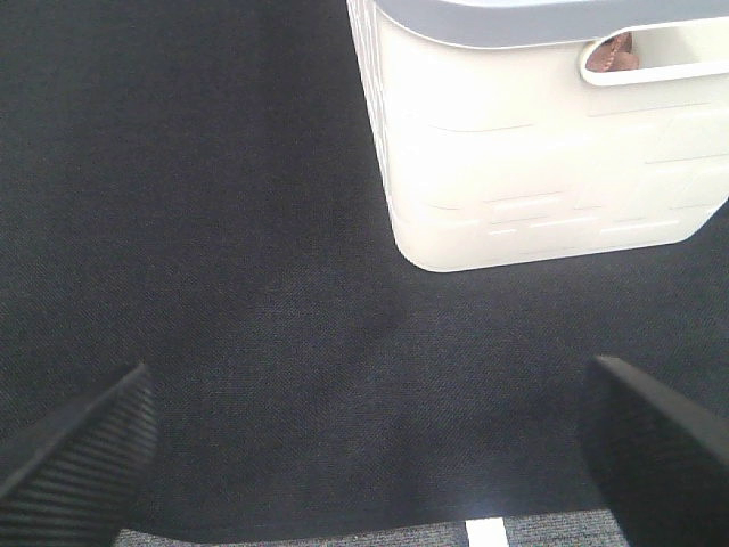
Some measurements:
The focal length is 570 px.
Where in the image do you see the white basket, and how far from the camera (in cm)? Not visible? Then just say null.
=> (534, 147), 27.6cm
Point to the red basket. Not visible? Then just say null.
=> null
